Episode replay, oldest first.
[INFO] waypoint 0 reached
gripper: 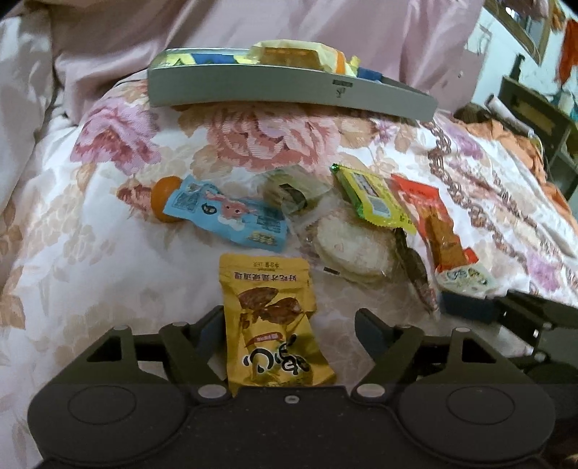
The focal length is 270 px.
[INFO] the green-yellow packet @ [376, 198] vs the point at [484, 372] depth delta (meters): 0.17
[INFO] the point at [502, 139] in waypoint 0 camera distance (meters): 0.59
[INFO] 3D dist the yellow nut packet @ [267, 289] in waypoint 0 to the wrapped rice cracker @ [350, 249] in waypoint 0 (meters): 0.07
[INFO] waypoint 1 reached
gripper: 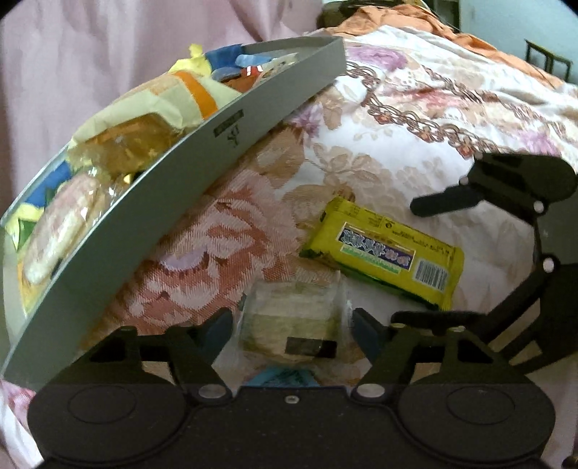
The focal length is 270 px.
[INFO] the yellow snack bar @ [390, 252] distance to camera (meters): 0.17
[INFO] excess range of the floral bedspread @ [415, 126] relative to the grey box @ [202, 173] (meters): 0.13
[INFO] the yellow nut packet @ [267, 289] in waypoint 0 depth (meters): 0.16
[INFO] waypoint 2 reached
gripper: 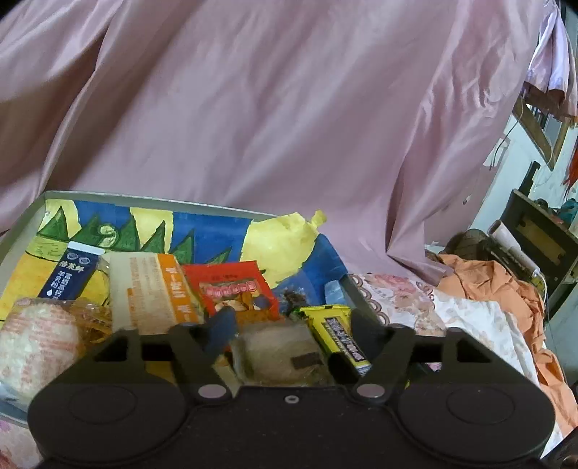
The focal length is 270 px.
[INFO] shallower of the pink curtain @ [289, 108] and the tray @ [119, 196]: tray
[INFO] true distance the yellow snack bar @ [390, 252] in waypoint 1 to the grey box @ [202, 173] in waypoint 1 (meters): 0.13
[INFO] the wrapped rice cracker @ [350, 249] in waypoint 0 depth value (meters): 0.20
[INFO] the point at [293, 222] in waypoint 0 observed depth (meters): 0.21
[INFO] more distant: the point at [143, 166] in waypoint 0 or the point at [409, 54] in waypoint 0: point at [409, 54] in waypoint 0
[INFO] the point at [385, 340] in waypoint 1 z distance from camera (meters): 0.10
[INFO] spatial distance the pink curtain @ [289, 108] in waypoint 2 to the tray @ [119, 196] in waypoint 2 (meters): 0.24
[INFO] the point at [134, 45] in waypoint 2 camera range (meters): 0.19
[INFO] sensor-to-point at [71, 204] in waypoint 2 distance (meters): 0.24
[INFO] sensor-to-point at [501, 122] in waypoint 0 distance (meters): 0.66
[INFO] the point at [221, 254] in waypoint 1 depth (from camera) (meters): 0.18
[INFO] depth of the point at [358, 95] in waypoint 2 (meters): 0.34
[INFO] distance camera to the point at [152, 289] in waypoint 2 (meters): 0.15
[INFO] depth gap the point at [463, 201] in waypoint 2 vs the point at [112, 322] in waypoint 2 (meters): 0.52
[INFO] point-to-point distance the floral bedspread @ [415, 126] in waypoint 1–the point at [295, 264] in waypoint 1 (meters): 0.22
